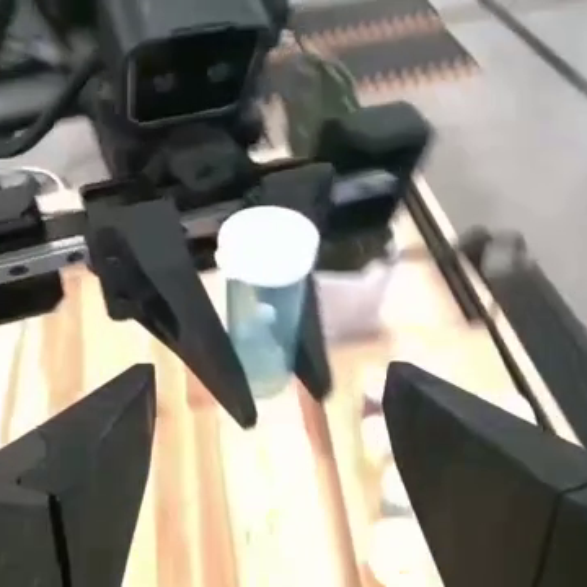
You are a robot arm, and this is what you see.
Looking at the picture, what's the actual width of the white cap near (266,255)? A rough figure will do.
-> 3 cm.
